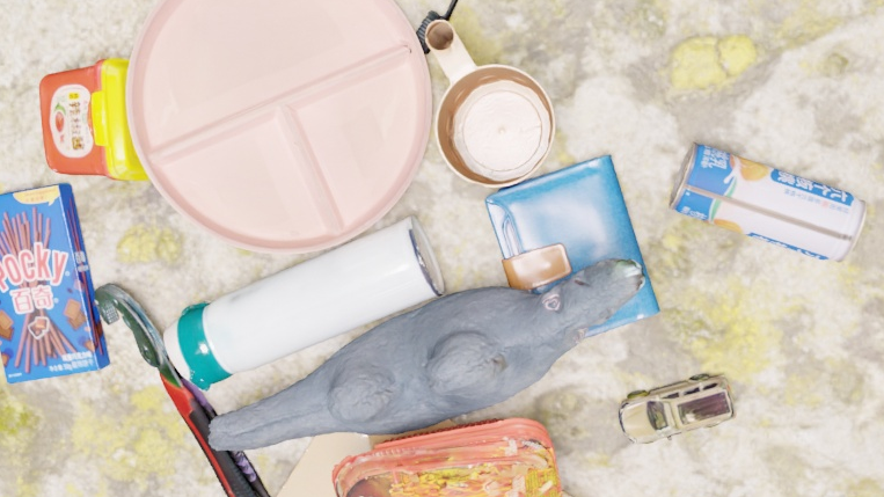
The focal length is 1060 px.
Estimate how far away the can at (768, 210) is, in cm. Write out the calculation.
Edge pixels: (679, 173), (860, 234)
Real span across the view ≈ 14.2 cm
Apparent span = √((860 - 679)² + (234 - 173)²) = 191 px
Distance = focal length × real span / apparent span = 1060 × 14.2 / 191 = 78.8 cm
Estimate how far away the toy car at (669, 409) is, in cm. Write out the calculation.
Edge pixels: (619, 423), (731, 393)
Real span across the view ≈ 9.1 cm
Apparent span = √((731 - 619)² + (423 - 393)²) = 116 px
Distance = focal length × real span / apparent span = 1060 × 9.1 / 116 = 83.2 cm
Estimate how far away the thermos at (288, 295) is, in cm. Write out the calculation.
Edge pixels: (170, 361), (433, 253)
Real span across the view ≈ 22.7 cm
Apparent span = √((433 - 170)² + (361 - 253)²) = 284 px
Distance = focal length × real span / apparent span = 1060 × 22.7 / 284 = 84.7 cm
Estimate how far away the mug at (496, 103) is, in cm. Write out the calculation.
Edge pixels: (450, 23), (450, 167)
Real span across the view ≈ 10.6 cm
Apparent span = 167 - 23 = 144 px
Distance = focal length × real span / apparent span = 1060 × 10.6 / 144 = 78.0 cm
